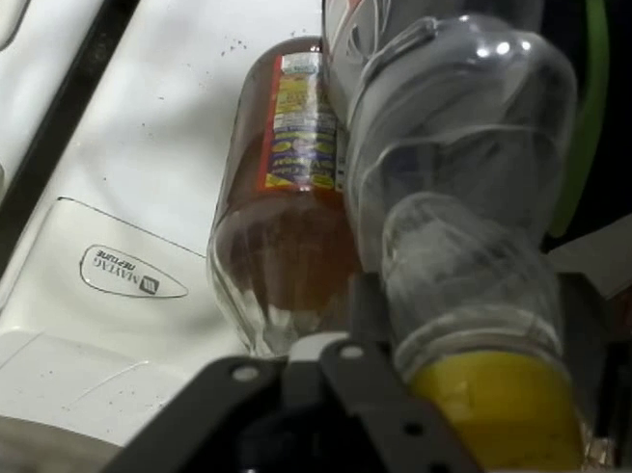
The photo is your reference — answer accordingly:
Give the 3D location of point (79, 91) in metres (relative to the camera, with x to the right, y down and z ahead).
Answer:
(-0.131, -0.081, 0.398)

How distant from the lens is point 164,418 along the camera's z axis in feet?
0.352

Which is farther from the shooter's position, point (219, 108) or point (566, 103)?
point (219, 108)

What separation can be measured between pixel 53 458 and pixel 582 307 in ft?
2.205

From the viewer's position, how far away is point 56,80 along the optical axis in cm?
37.6

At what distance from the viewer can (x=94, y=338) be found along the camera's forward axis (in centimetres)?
41.2

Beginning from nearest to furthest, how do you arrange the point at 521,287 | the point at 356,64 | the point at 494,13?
the point at 521,287 < the point at 494,13 < the point at 356,64

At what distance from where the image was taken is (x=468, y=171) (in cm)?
17.5

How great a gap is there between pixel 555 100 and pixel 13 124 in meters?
0.314

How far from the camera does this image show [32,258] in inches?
16.27

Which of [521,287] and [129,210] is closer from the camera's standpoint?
[521,287]

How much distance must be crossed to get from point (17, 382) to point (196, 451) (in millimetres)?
378

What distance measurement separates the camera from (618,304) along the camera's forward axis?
441 mm

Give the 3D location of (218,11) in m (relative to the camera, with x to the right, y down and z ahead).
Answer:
(-0.047, -0.109, 0.342)

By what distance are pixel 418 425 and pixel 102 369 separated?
364mm

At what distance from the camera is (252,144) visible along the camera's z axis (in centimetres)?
29.0

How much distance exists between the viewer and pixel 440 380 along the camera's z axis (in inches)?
5.21

